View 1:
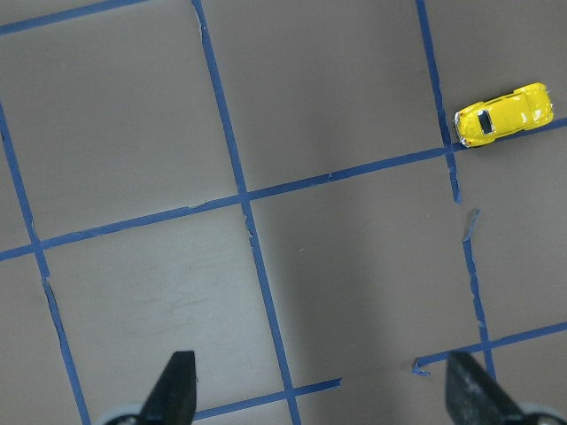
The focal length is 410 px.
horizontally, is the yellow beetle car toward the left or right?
right
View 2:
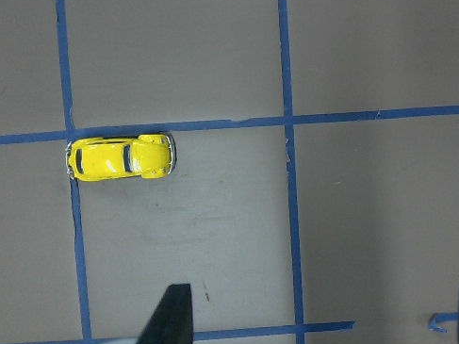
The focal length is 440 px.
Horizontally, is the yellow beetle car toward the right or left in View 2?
left
